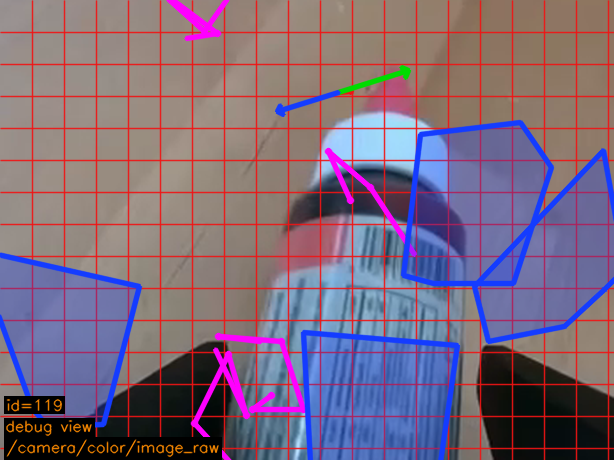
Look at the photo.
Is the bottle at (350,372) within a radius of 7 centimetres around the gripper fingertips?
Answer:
Yes.
